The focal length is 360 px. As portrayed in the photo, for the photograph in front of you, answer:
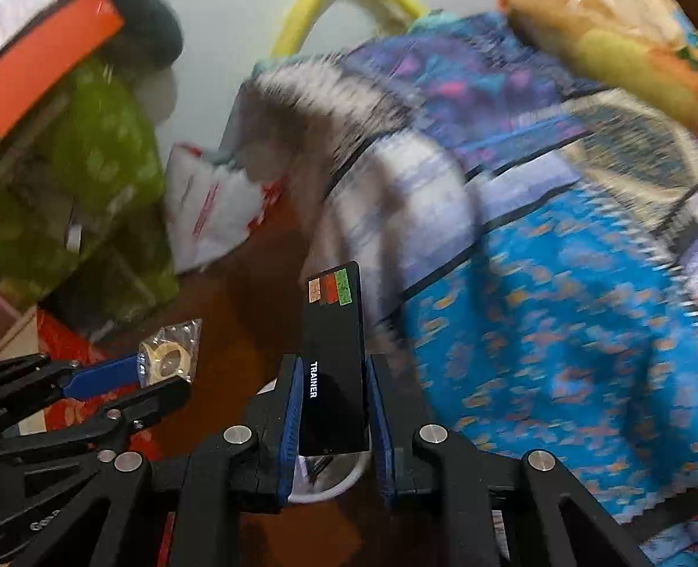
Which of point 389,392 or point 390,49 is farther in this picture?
point 390,49

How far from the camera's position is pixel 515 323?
8.56 inches

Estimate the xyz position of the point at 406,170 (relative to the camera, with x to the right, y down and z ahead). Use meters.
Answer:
(0.043, -0.083, 0.252)

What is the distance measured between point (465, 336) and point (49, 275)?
705 mm

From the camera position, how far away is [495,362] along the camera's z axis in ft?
0.748

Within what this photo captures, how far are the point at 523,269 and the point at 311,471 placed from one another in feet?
1.680

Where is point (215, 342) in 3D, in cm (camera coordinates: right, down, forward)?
(-30.0, 13.5, 76.2)

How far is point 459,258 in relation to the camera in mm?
253

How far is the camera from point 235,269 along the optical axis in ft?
2.836

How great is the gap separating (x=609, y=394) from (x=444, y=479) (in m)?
0.205

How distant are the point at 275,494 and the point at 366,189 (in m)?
0.242

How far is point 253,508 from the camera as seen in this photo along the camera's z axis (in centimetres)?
6.5

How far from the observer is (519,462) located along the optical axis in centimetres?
7.2

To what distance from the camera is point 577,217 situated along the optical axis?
0.748 ft

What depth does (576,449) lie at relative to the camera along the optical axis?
19.3 centimetres

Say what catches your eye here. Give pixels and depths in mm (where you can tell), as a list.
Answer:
- white bin [333, 481]
- black card [333, 359]: 125 mm
- orange box [39, 65]

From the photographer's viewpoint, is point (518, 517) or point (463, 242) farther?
point (463, 242)
